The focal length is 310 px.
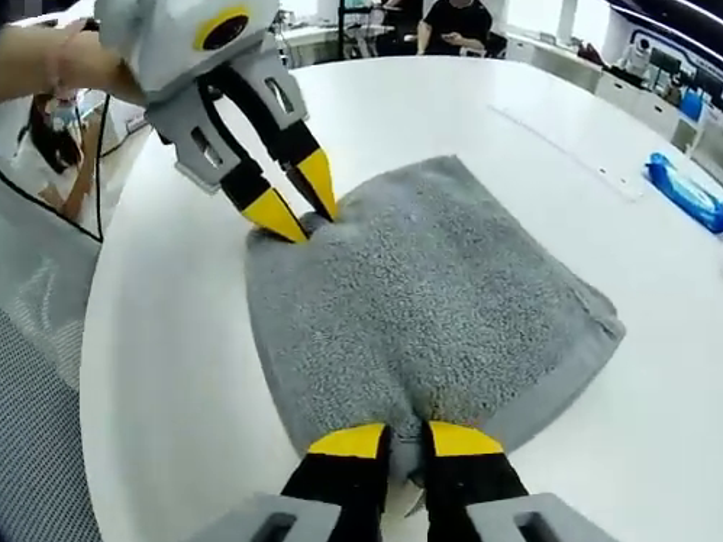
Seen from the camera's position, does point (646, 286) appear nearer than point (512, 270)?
No

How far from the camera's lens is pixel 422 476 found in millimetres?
100

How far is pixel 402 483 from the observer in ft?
0.346

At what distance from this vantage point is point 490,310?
0.137 m

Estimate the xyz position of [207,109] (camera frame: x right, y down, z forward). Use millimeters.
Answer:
(-87, -89, 137)

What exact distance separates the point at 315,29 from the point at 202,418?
2626mm

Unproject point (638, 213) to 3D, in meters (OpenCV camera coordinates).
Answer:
(0.308, -0.072, 0.237)

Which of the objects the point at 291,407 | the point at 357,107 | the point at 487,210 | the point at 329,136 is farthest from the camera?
the point at 357,107

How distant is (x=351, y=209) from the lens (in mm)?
198

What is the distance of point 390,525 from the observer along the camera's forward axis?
0.333 ft

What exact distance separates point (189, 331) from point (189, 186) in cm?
19.8

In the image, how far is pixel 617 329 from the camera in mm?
115

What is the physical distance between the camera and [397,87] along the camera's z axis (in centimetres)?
47.7

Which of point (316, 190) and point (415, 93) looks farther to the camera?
point (415, 93)

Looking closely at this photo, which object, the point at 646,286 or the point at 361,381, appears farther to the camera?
the point at 646,286

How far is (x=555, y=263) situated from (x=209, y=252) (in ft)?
0.793

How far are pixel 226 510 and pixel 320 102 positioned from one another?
0.505 m

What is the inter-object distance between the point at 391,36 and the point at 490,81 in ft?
6.031

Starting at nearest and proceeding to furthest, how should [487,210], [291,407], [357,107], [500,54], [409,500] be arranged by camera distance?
[409,500] < [291,407] < [487,210] < [357,107] < [500,54]

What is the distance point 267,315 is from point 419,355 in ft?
0.285

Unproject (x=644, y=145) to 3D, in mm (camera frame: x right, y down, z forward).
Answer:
(578, -282, 396)

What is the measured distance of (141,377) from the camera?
155 mm

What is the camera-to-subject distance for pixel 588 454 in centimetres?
10.7
